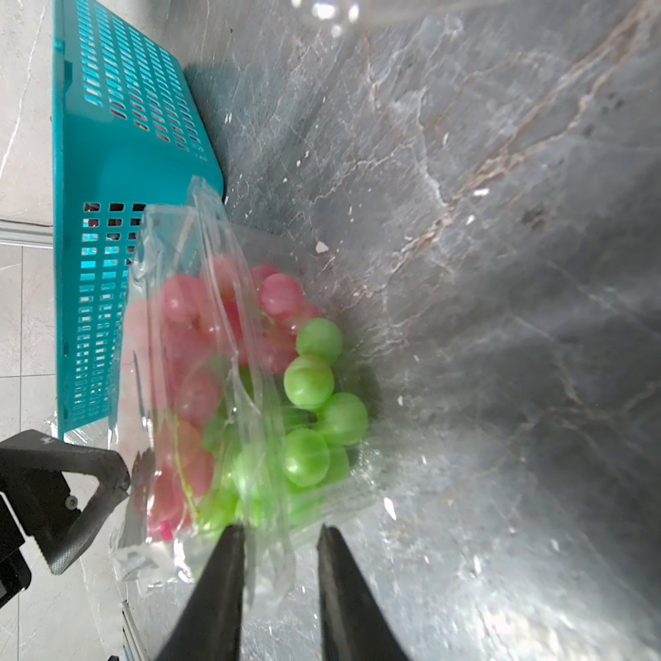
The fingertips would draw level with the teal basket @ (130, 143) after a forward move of 169 mm.
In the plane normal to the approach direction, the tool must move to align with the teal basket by 90 mm to the left and 83 mm up.
